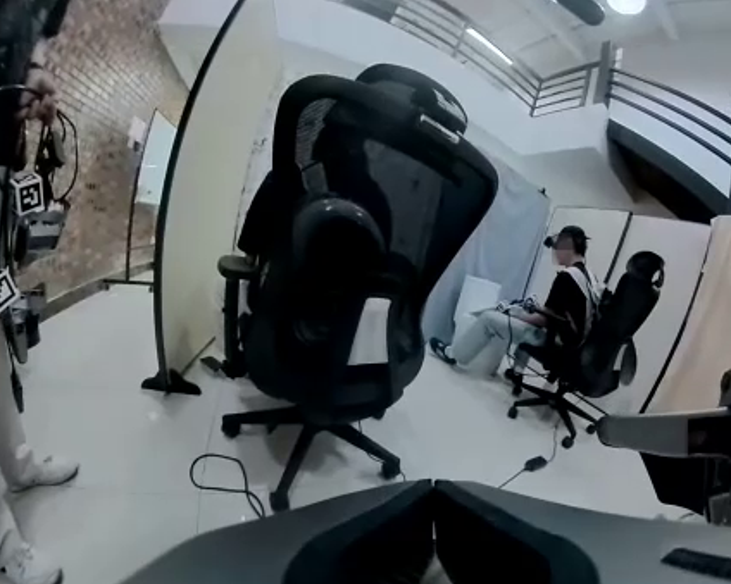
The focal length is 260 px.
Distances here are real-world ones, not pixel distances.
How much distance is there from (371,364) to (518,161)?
11.536 ft

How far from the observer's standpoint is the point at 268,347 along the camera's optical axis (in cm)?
55.8

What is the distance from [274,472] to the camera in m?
0.742

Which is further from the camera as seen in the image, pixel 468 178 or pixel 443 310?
pixel 443 310

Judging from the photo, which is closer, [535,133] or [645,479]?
[645,479]

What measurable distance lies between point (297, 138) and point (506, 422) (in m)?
1.515

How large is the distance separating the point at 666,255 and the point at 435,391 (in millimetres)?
2121

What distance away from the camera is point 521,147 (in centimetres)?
278.1

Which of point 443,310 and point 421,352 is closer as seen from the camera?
point 421,352

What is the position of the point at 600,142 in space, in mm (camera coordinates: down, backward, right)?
(-1752, -1925, 2261)

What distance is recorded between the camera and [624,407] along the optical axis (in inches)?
47.18

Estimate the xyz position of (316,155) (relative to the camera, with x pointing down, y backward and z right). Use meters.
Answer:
(-0.240, -0.467, -0.093)

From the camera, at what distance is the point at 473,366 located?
181.7 centimetres

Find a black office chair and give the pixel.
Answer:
(352, 250)

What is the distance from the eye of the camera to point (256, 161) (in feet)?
5.427

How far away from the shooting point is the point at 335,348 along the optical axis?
1.832ft

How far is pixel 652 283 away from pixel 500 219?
4.846ft

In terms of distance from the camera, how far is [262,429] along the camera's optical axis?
0.938 metres
